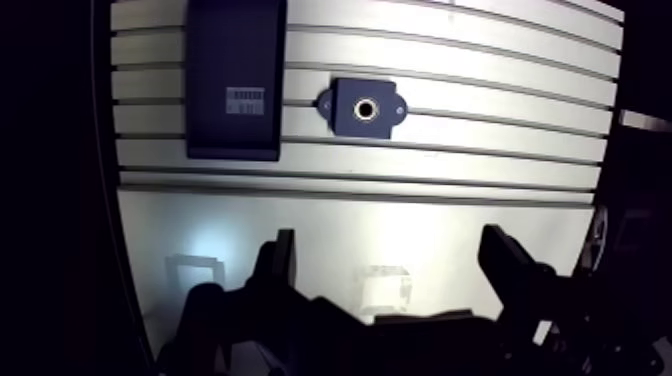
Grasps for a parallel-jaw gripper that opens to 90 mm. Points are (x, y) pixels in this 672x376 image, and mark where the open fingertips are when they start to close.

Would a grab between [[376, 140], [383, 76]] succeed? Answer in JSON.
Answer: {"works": true}

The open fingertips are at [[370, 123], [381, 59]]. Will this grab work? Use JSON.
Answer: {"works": false, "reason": "finger_hits_object"}

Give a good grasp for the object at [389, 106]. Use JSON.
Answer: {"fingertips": [[365, 141], [371, 73]]}

